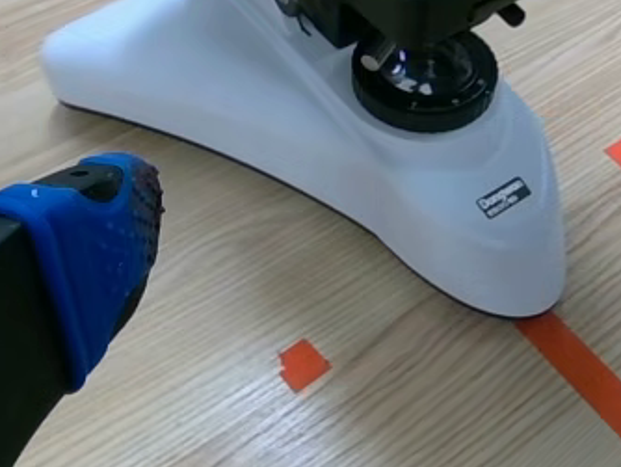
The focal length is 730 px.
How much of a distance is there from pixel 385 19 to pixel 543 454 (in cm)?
19.2

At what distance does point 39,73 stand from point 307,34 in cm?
19.5

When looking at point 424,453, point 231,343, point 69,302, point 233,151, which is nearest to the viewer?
point 69,302

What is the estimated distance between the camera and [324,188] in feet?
1.136

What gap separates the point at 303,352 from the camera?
13.00 inches

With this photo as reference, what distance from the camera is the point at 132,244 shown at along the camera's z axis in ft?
0.367

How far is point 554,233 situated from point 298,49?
0.142 metres

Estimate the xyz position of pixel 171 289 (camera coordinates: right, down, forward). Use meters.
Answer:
(-0.065, 0.026, 0.353)

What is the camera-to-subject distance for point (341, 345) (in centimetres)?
33.2

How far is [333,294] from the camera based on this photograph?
13.63 inches

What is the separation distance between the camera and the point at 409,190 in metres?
0.305

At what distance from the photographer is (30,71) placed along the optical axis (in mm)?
444

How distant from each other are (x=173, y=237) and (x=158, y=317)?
0.044 metres

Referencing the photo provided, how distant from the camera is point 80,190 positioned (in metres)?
0.102

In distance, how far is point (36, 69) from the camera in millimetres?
444

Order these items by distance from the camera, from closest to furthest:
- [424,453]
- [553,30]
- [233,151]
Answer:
[424,453], [233,151], [553,30]

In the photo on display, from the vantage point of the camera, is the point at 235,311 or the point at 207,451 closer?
the point at 207,451

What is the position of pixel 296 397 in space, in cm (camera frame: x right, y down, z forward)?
(-0.5, 7.0, 31.9)

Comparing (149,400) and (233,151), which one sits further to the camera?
(233,151)

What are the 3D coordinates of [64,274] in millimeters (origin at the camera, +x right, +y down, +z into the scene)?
(-31, 5, 97)

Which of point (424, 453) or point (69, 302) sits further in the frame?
point (424, 453)

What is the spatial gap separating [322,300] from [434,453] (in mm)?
86

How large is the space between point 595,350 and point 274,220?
166 mm
